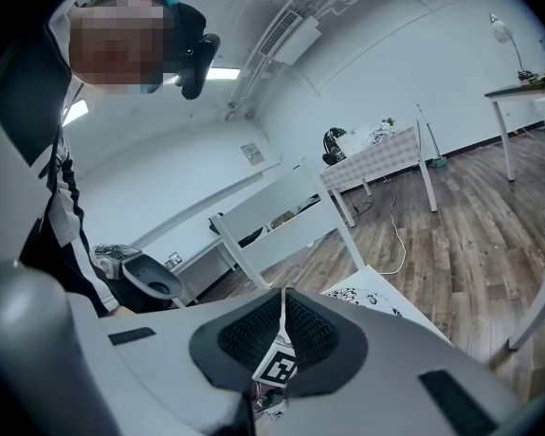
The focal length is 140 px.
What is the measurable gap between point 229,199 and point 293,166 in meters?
1.822

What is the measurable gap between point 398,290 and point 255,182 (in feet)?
10.405

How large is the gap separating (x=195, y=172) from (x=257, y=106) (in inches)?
91.92

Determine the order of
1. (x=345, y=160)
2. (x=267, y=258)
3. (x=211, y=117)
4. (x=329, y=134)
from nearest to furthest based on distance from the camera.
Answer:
1. (x=267, y=258)
2. (x=345, y=160)
3. (x=329, y=134)
4. (x=211, y=117)

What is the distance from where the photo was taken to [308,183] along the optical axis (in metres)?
0.407

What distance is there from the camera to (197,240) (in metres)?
2.480

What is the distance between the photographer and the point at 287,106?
2.729 m

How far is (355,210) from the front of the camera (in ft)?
6.113

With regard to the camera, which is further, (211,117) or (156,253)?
(211,117)

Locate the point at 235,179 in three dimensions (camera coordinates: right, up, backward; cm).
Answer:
(-79.7, 81.7, -299.2)

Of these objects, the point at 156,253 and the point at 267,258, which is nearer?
the point at 267,258

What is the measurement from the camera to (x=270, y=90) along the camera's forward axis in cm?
272.2

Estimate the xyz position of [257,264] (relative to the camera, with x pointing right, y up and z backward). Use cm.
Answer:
(-5.2, -15.6, -46.6)

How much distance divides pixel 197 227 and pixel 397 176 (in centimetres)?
369.0

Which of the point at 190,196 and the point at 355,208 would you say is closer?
the point at 355,208

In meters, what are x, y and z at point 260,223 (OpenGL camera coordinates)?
(-0.038, -0.016, -0.439)

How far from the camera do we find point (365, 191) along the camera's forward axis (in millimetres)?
2262

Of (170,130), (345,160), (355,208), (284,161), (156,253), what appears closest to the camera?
(345,160)

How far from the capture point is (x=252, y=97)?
9.427 ft

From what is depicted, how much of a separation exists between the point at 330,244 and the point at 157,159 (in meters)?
3.211

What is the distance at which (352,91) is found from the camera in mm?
1769

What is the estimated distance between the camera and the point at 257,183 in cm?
330.3

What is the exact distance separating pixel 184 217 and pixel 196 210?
25.5cm
